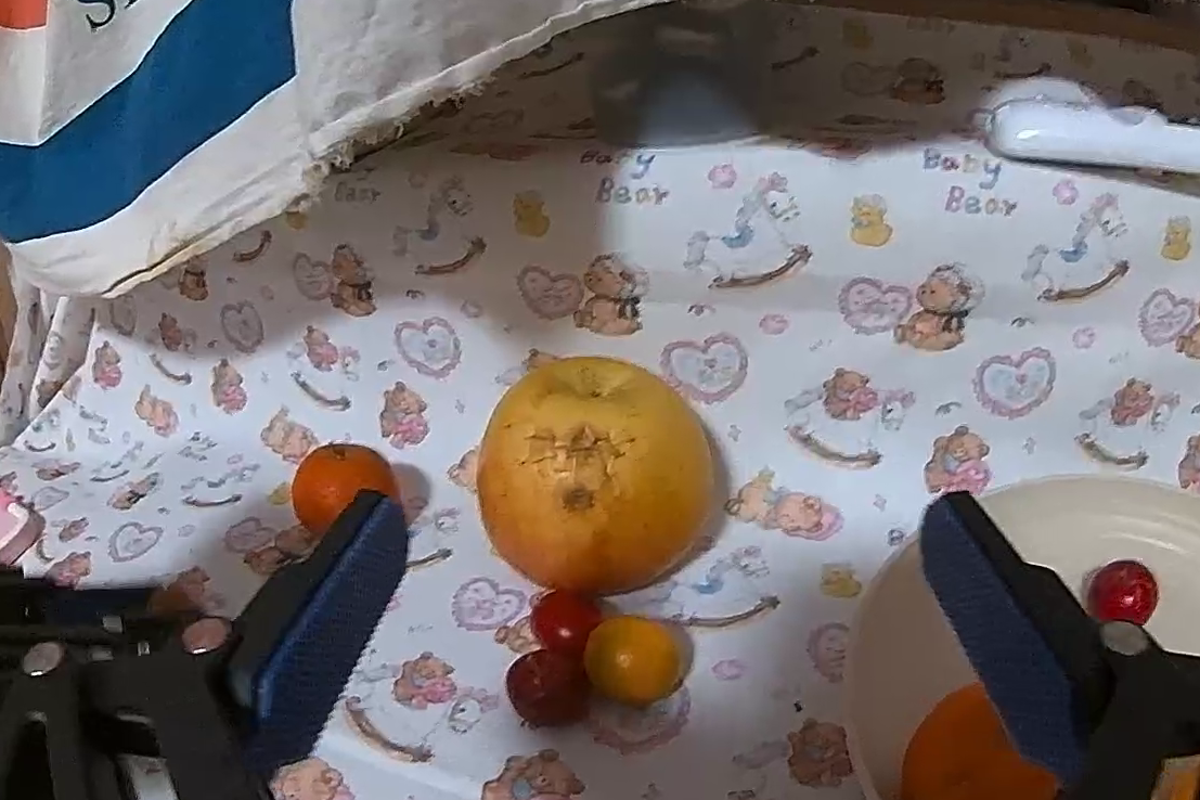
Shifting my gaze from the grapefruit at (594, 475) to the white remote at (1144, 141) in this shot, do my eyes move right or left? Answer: right
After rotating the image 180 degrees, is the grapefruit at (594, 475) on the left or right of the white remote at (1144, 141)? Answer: right
